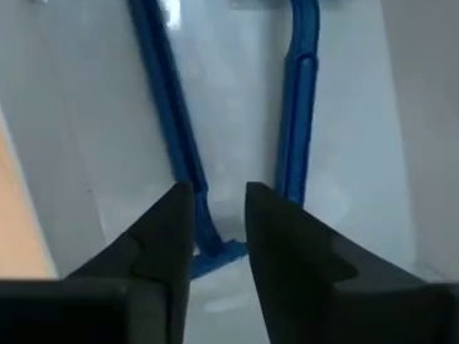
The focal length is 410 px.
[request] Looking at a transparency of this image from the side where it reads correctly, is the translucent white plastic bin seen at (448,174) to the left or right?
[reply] right
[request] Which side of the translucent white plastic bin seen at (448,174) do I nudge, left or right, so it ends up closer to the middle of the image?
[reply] right
